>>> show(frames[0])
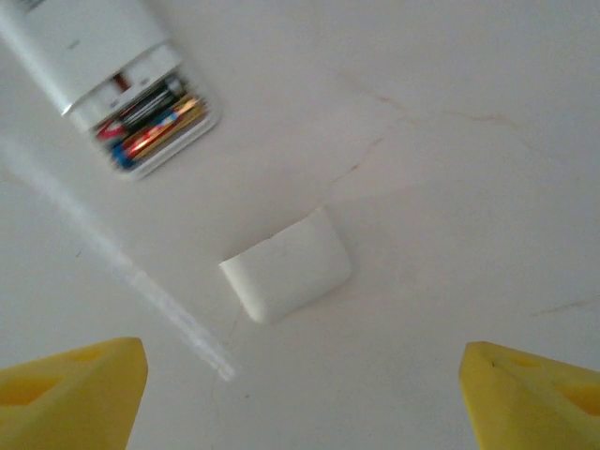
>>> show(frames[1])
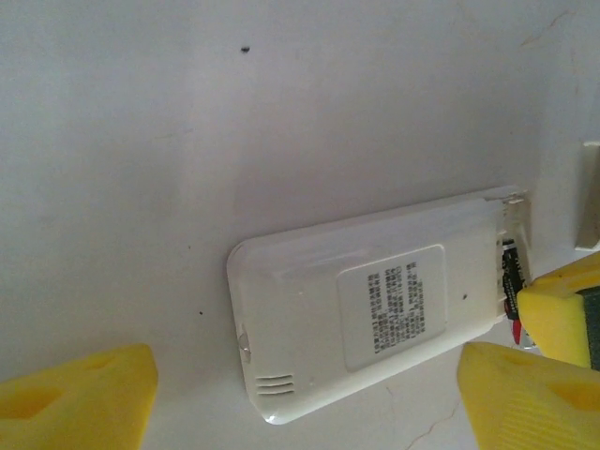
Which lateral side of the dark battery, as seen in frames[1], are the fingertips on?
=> left
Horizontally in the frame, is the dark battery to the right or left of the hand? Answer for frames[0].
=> left
